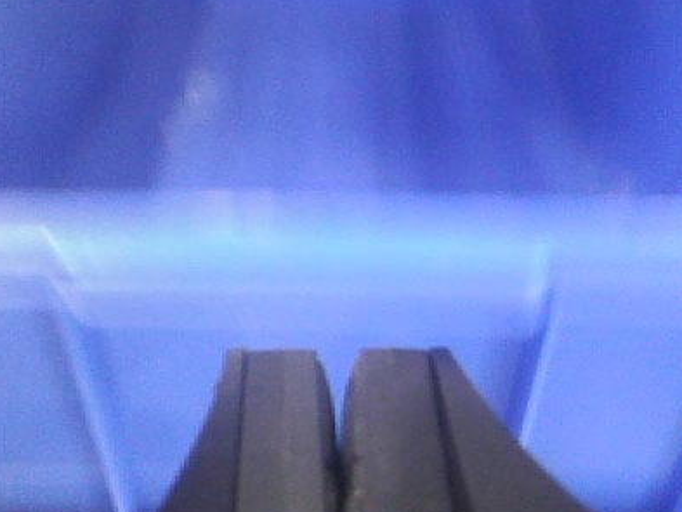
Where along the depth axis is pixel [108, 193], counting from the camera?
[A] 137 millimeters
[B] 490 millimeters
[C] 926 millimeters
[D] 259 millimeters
[B]
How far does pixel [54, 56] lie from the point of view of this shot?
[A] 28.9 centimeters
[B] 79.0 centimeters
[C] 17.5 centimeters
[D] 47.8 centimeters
[D]
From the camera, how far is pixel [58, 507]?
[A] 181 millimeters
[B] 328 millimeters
[B]
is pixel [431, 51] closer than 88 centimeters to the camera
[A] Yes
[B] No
[A]
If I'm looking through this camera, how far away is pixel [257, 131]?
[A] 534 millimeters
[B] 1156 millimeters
[A]
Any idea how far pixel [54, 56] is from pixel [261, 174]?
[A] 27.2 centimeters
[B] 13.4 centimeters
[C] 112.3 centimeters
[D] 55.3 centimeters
[B]
